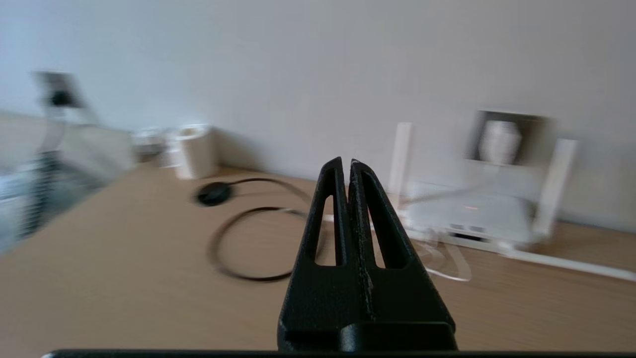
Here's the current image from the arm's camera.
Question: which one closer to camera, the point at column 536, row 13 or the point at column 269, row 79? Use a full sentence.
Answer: In the depth comparison of the point at column 536, row 13 and the point at column 269, row 79, the closer one is the point at column 536, row 13.

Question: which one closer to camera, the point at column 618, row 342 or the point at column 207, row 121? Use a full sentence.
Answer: In the depth comparison of the point at column 618, row 342 and the point at column 207, row 121, the closer one is the point at column 618, row 342.

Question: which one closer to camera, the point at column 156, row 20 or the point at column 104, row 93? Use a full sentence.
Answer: In the depth comparison of the point at column 156, row 20 and the point at column 104, row 93, the closer one is the point at column 156, row 20.

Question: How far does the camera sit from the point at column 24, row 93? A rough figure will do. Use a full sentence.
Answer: From the look of it, the point at column 24, row 93 is 897 mm from the camera.

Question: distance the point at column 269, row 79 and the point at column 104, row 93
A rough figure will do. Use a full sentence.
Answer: distance from the point at column 269, row 79 to the point at column 104, row 93 is roughly 459 mm

